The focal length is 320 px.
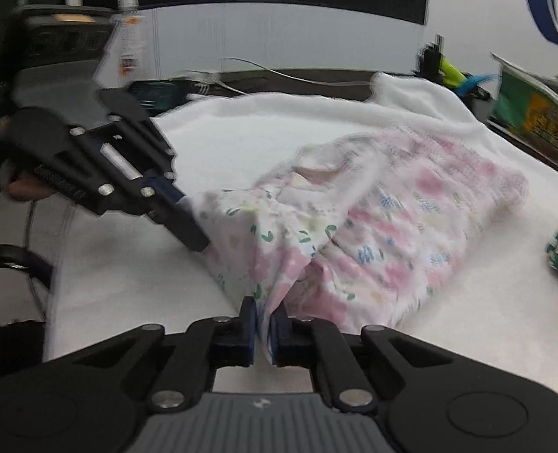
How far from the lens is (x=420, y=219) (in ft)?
0.650

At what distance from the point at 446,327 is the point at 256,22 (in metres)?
2.027

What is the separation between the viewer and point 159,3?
1.419 m

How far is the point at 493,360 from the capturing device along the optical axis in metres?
0.160

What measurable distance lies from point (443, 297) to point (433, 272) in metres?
0.047

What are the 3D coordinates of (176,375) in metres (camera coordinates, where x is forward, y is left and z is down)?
(0.063, 0.022, 0.033)

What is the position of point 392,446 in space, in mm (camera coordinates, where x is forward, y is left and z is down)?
(42, -19, 36)

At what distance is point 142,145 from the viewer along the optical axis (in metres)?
0.214

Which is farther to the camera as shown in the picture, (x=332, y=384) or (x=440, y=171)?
(x=440, y=171)

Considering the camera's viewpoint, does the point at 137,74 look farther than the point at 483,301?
Yes

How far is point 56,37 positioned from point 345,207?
21.1 cm

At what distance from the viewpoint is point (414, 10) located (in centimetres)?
195.3

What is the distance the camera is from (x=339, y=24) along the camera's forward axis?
1876 mm

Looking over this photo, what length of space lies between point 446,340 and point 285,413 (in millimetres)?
166

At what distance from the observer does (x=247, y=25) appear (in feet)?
5.568

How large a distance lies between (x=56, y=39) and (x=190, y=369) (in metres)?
0.210

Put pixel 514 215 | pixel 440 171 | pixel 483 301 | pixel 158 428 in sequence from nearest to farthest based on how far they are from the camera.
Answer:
pixel 158 428 → pixel 483 301 → pixel 440 171 → pixel 514 215

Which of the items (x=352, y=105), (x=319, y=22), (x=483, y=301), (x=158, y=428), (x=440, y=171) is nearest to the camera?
(x=158, y=428)

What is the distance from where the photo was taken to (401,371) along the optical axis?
6.2cm

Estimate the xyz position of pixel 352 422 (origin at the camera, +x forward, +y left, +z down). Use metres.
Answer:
(0.048, -0.013, 0.034)

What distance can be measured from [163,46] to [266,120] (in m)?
1.619

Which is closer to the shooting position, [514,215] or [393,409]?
[393,409]

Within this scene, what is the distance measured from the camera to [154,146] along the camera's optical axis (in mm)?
223
